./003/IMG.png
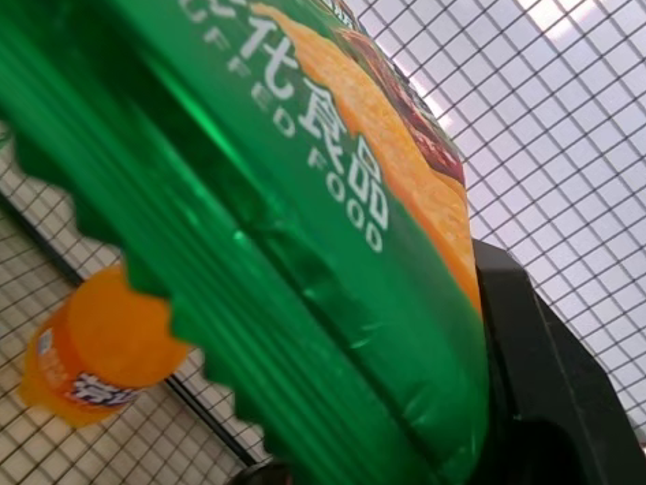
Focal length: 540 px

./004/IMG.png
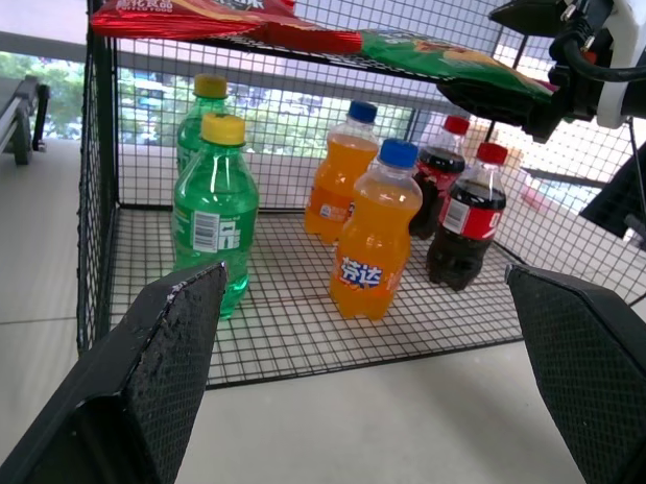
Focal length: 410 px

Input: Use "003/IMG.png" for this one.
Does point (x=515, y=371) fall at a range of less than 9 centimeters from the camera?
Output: yes
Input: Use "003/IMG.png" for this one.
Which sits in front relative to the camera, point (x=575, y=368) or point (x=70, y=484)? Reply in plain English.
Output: That's point (x=575, y=368).
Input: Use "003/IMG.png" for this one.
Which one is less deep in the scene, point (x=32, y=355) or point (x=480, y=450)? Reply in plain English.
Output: Point (x=480, y=450) sits closer.
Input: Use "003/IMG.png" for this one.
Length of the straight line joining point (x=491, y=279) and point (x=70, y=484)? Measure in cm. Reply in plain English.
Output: ~31.2 centimeters
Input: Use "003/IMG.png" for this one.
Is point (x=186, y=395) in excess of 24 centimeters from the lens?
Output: yes
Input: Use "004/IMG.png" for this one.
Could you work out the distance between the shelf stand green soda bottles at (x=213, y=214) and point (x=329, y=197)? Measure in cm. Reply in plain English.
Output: Around 18.2 centimeters, point to point.
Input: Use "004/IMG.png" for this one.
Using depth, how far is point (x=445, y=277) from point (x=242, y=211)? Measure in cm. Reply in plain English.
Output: Around 24.3 centimeters.
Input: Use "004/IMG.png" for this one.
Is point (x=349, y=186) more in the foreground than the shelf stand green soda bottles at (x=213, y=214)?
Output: no
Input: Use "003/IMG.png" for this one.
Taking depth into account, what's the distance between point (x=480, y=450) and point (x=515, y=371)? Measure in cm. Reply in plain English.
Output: ~1.0 centimeters
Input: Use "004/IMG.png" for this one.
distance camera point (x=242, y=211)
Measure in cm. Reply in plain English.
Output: The camera is 28.7 centimeters from point (x=242, y=211).
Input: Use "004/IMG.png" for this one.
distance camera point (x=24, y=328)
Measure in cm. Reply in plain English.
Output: The camera is 28.4 centimeters from point (x=24, y=328).
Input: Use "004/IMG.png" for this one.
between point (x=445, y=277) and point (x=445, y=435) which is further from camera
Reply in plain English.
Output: I think point (x=445, y=277).
